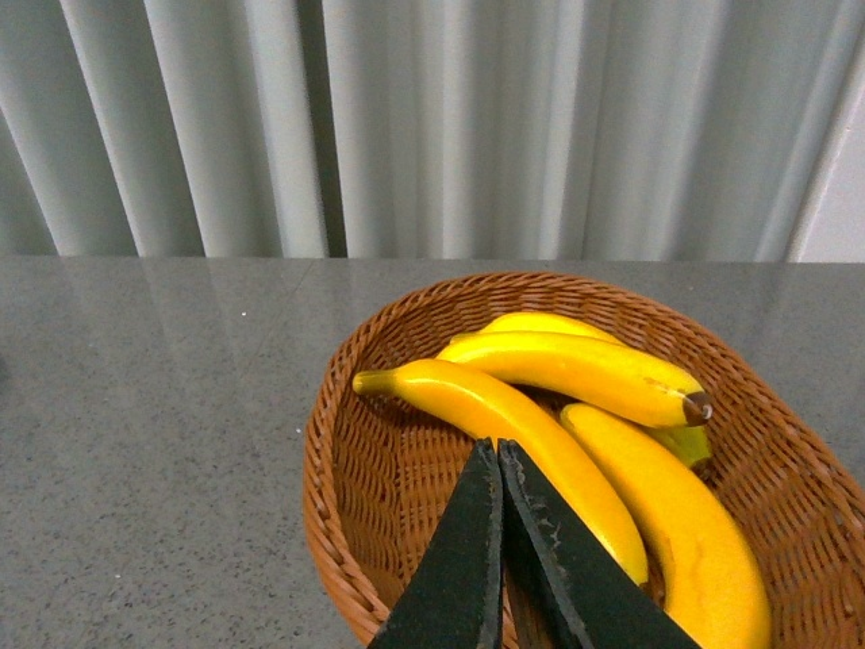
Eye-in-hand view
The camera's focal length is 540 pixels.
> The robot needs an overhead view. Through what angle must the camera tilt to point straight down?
60 deg
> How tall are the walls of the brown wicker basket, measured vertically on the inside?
57 mm
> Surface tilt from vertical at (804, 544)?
27 deg
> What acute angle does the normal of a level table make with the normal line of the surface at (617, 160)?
89 deg
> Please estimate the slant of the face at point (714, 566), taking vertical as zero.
86 deg
